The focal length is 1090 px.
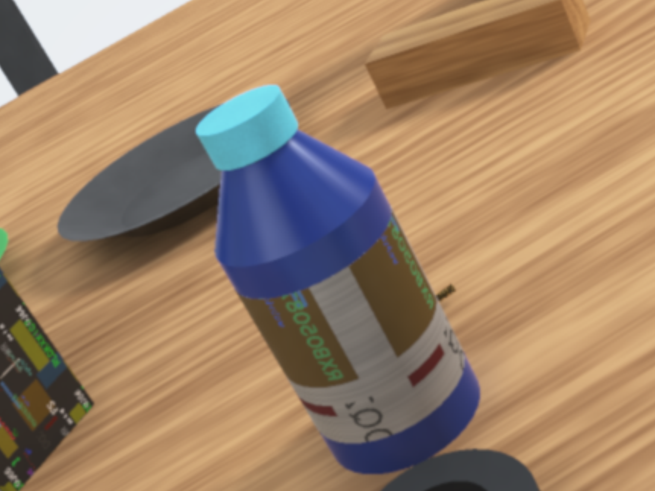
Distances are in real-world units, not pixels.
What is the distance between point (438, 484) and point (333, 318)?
6.0 cm

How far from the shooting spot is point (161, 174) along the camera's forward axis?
75.8 centimetres

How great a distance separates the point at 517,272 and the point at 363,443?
0.377ft

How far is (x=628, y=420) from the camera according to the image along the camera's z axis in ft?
1.119

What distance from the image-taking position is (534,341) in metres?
0.399

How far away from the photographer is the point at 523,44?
0.623m

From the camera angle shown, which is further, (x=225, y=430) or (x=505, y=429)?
(x=225, y=430)

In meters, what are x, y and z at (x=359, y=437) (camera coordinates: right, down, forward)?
(0.011, 0.065, 0.367)

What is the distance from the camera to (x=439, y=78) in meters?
0.653

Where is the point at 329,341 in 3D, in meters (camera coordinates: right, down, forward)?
(0.000, 0.031, 0.348)

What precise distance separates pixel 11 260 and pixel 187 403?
1.093 feet

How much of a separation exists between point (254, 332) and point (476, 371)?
138 millimetres

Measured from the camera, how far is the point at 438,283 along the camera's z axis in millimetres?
466

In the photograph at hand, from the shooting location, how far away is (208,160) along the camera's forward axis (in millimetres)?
738

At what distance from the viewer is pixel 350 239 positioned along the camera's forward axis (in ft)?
1.107
